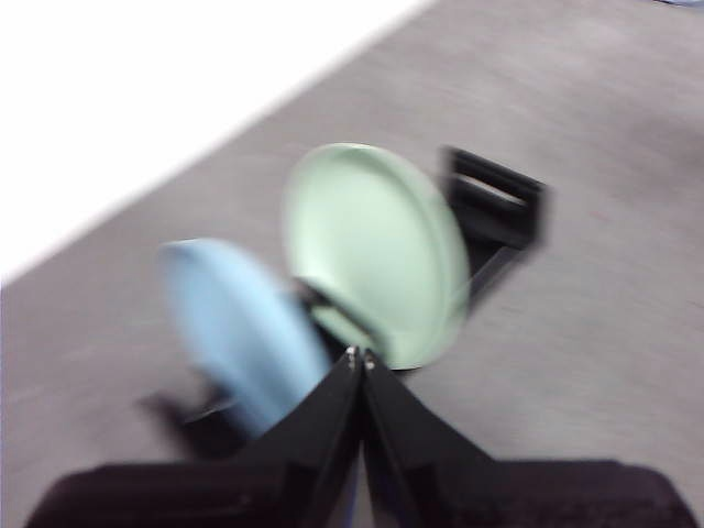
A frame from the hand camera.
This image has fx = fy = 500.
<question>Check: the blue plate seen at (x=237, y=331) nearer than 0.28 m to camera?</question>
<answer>no</answer>
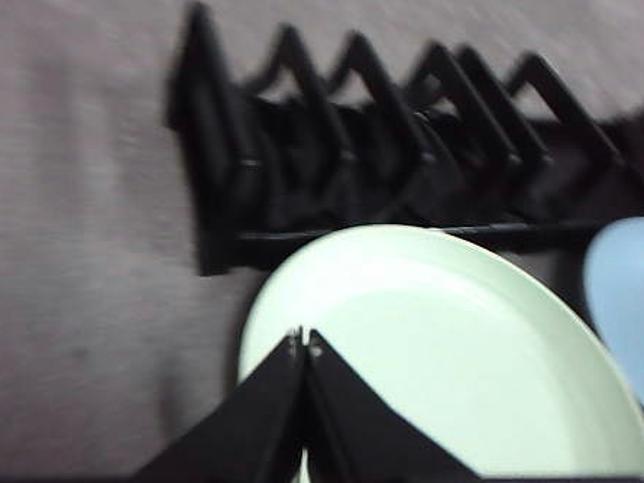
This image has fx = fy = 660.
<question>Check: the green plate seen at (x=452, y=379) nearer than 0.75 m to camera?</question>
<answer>yes</answer>
